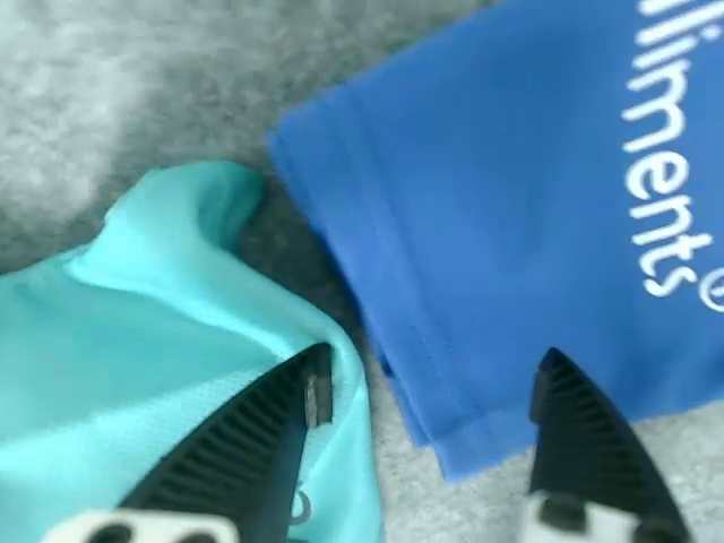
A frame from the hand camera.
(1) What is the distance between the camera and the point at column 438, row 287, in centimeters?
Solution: 13.1 centimeters
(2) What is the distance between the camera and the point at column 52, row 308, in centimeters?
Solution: 11.9 centimeters
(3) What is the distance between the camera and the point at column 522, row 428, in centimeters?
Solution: 15.2 centimeters
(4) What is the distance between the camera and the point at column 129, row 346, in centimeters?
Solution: 11.7 centimeters
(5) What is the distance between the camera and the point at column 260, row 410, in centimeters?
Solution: 10.4 centimeters
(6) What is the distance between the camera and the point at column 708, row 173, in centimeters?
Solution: 13.0 centimeters
